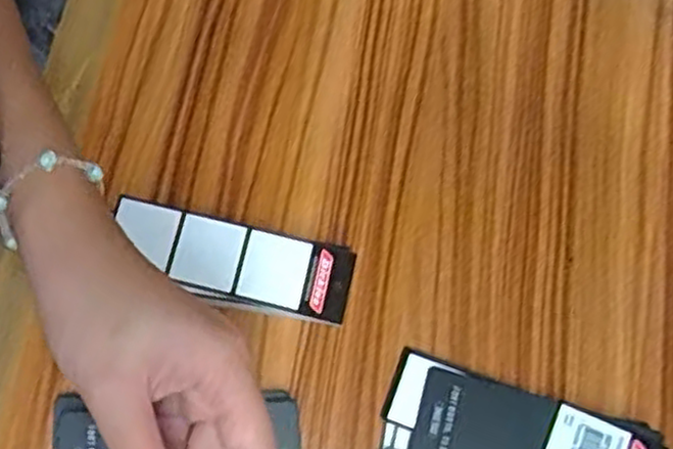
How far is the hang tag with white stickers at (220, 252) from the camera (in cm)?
37.3
